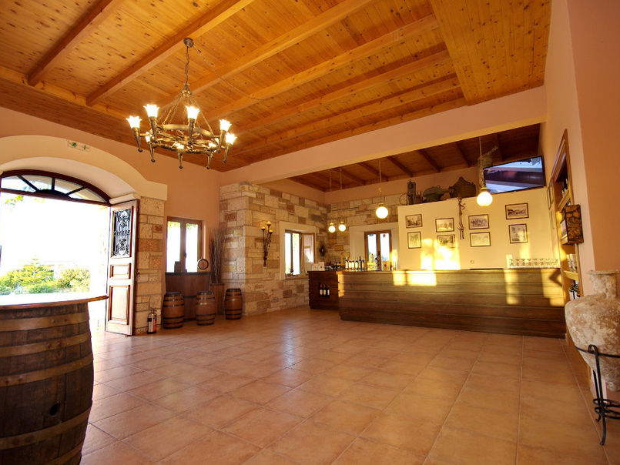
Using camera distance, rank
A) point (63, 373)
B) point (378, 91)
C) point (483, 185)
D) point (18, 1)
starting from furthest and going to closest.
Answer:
1. point (483, 185)
2. point (378, 91)
3. point (18, 1)
4. point (63, 373)

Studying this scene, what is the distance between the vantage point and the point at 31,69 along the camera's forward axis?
4053mm

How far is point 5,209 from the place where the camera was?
703 cm

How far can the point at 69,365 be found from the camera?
1613 millimetres

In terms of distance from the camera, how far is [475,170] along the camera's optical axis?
781 cm

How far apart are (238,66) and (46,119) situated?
135 inches

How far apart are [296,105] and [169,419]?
443 cm

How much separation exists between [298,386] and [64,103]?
4961 mm

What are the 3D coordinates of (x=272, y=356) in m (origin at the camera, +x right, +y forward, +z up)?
(-0.44, 3.82, -1.47)

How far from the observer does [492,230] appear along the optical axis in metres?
6.62

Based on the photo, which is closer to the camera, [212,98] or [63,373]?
[63,373]

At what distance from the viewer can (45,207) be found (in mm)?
7676

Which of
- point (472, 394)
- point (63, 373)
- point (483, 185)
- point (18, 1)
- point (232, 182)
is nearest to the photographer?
point (63, 373)

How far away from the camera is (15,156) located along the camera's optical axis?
170 inches

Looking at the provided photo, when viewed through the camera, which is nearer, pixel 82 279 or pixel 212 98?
pixel 212 98

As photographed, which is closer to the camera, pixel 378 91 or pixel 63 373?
pixel 63 373

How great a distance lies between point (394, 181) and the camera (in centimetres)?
902

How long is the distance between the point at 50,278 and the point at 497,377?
31.2 feet

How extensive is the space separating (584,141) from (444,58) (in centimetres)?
207

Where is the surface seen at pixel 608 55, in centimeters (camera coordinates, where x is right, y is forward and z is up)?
(219, 232, 129)

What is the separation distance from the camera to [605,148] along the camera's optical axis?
228 cm

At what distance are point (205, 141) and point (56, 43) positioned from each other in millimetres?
2026

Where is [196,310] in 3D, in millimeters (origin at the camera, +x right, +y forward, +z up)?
(-2150, 6130, -1477)
